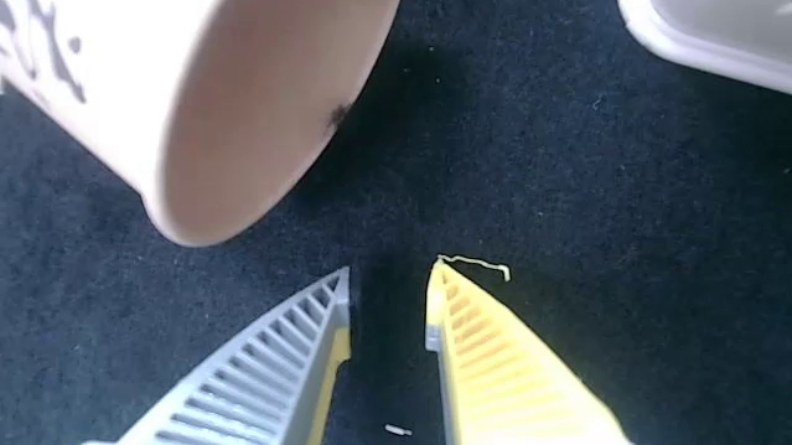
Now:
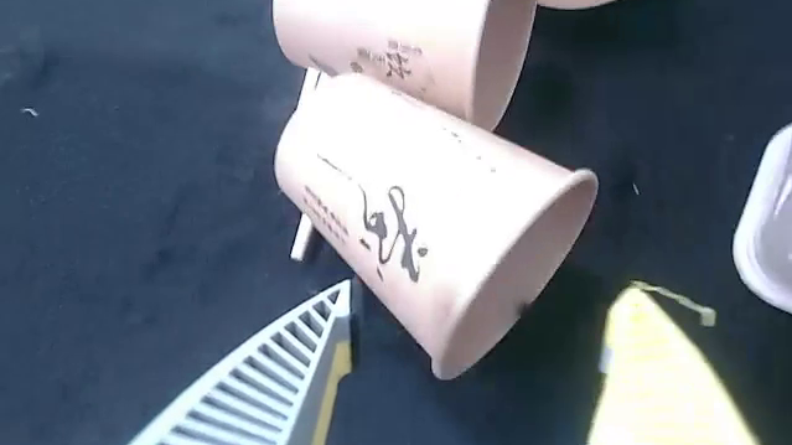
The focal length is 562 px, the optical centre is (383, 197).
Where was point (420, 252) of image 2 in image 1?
[72, 46]
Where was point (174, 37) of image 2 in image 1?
out of view
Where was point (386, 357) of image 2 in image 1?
hidden
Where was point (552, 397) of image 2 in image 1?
[396, 226]
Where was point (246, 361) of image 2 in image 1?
on the gripper
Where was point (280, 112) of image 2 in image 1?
out of view
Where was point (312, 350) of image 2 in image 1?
on the gripper
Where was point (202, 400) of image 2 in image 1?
on the gripper
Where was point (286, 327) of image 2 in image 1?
on the gripper
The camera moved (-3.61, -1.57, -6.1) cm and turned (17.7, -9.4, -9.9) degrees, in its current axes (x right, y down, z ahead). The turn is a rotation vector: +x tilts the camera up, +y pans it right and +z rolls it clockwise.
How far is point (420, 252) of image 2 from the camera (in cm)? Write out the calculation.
Match in image 1: (72, 46)
Lens distortion: small
Without the rotation = (72, 46) rotated by (-17.7, 9.4, 9.9) degrees = (206, 189)
Parallax in x = 206 - 420 = -214 px
Pixels from centre = 206 - 383 = -177 px
Depth = (focal length × move right - pixels from centre × move ahead) / parallax = (562 × (-3.61) - (-177) × (-6.1)) / (-214) = (-2028.82 - 1079.7) / (-214) = -3108.52 / (-214) = 14.5 cm
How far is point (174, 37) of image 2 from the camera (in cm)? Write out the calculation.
Match in image 1: out of view, so can't triangulate
Depth by eye ≈ 29.7 cm
